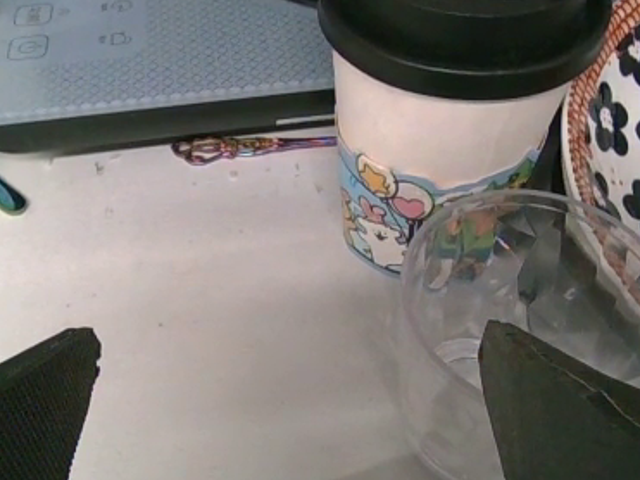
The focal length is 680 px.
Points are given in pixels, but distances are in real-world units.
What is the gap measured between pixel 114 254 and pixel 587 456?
0.745 ft

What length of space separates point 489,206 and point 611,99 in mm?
94

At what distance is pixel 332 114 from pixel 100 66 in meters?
0.102

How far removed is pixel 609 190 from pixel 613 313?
6.0cm

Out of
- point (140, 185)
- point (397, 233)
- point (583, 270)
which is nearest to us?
point (583, 270)

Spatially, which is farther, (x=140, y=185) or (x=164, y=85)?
(x=140, y=185)

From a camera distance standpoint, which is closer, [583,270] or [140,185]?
[583,270]

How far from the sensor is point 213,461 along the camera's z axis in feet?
0.746

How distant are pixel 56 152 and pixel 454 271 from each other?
0.678 feet

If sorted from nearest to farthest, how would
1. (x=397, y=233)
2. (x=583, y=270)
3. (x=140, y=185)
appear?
(x=583, y=270) → (x=397, y=233) → (x=140, y=185)

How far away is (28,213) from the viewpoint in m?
0.298

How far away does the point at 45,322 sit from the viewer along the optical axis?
261 millimetres

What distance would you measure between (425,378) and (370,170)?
0.084 m

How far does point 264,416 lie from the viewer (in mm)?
238

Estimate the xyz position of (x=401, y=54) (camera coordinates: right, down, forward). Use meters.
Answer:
(0.022, -0.051, 0.192)

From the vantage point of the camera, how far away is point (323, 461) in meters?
0.229

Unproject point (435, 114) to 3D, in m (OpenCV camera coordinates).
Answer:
(0.034, -0.037, 0.203)

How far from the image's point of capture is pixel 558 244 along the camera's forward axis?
0.701 ft

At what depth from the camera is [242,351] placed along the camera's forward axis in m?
0.255

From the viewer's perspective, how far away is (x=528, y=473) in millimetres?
119

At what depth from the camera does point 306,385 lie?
0.247m

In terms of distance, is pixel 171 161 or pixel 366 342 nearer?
pixel 366 342

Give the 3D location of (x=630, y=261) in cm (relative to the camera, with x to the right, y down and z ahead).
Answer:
(9.0, 0.6, 19.9)
